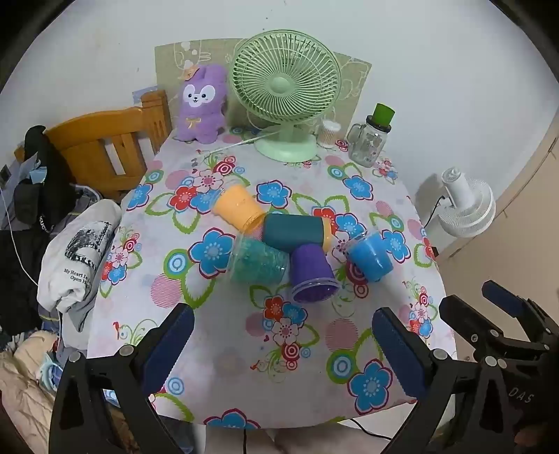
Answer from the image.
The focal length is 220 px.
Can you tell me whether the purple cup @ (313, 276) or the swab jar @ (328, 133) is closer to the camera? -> Closer: the purple cup
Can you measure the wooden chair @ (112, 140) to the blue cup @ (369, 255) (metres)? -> Just about 0.830 m.
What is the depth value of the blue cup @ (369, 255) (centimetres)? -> Looks like 33.7 cm.
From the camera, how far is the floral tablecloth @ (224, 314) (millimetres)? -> About 304 mm.
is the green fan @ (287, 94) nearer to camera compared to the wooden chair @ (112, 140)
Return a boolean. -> True
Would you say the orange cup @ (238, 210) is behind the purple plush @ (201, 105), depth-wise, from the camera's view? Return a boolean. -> False
